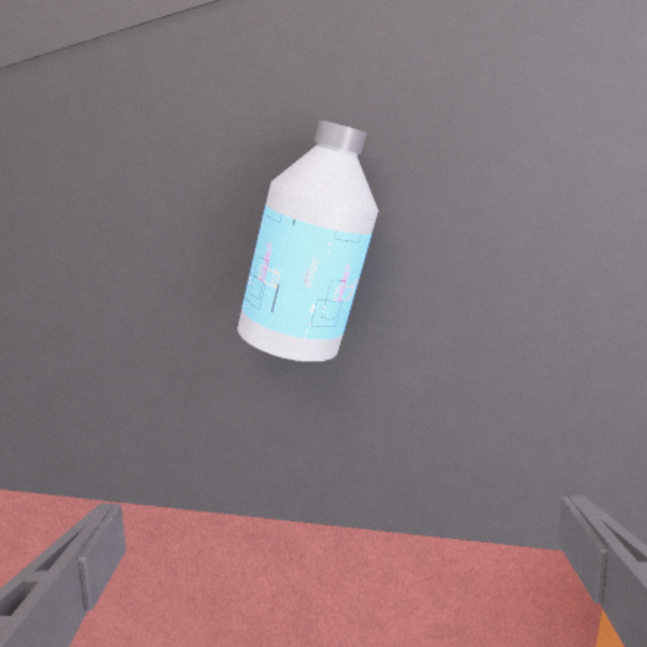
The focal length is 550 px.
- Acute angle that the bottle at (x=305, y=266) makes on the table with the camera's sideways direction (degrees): 75
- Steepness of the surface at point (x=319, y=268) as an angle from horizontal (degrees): 21
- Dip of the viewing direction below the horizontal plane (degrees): 71
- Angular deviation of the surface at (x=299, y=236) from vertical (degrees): 84
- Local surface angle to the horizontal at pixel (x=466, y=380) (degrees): 0
